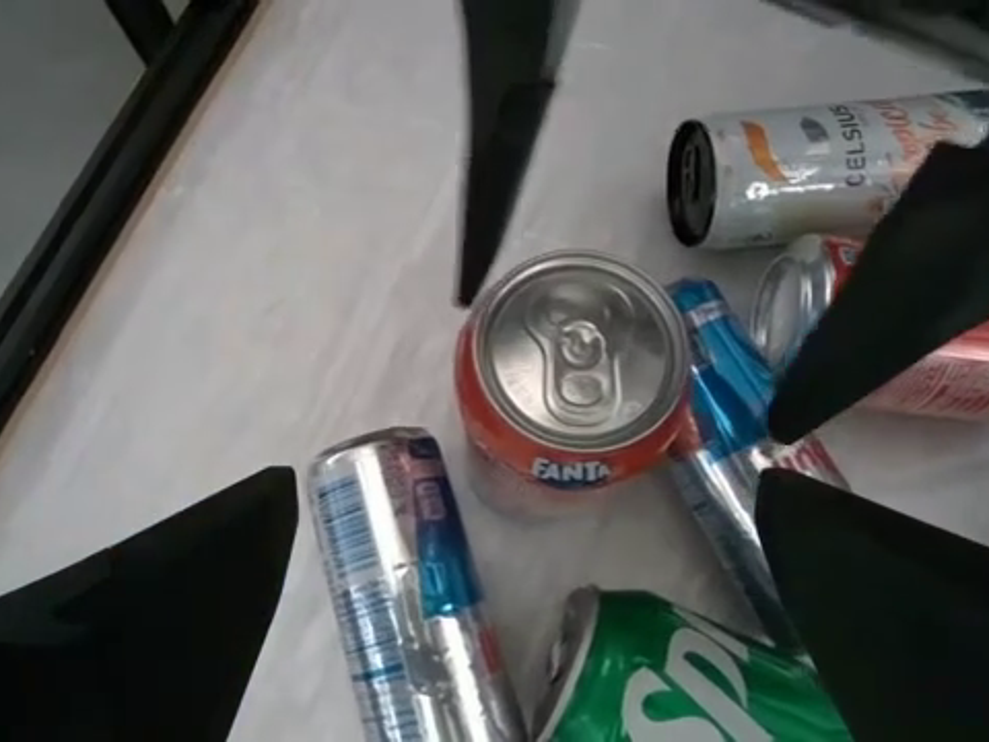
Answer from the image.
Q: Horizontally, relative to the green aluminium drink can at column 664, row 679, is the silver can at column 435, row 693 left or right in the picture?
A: left
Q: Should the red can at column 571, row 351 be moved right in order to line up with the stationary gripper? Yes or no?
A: No
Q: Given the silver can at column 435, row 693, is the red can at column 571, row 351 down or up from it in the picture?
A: up
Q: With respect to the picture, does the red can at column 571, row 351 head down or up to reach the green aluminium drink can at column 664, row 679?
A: down
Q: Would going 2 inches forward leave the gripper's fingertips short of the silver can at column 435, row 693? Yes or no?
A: Yes
